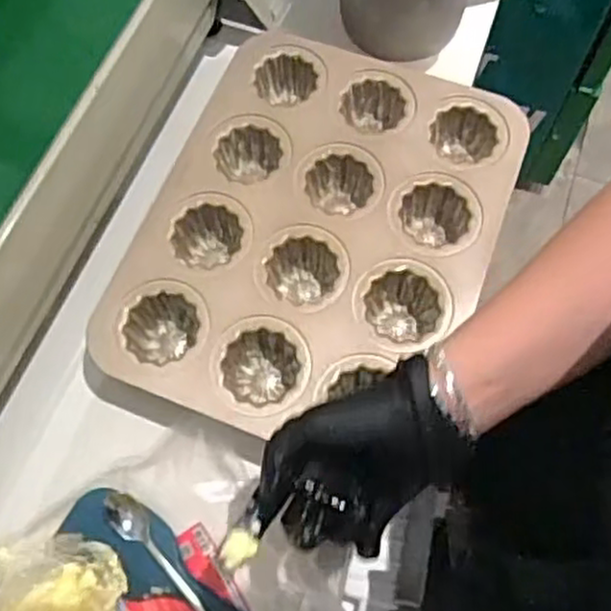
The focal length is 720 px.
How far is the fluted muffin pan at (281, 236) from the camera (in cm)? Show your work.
Edge pixels: (377, 59), (230, 428)
Physical size ≈ 31.4 cm
Size in pixels = sqrt((377 - 230)^2 + (428 - 59)^2) = 397 px
Distance = focal length * physical size / size in pixels = 720 * 31.4 / 397 = 56.9 cm
